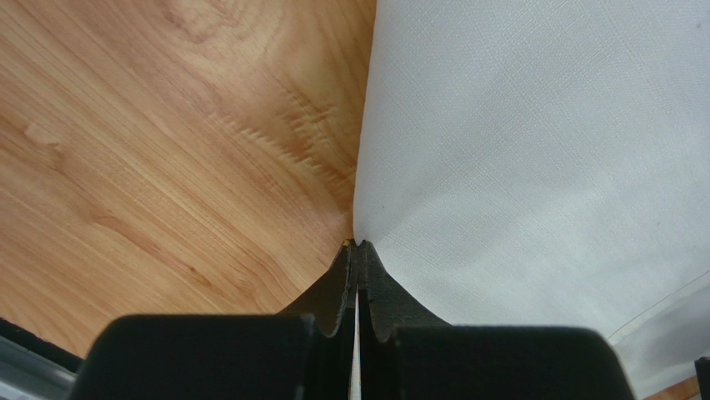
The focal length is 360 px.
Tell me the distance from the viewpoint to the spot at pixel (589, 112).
Approximately 154mm.
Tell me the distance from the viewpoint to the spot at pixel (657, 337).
Approximately 239mm.
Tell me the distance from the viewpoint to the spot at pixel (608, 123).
Approximately 158mm.
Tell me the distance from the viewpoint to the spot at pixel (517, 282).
Approximately 198mm.
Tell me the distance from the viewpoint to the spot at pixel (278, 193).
Approximately 157mm.
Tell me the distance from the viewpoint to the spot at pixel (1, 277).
Approximately 160mm.
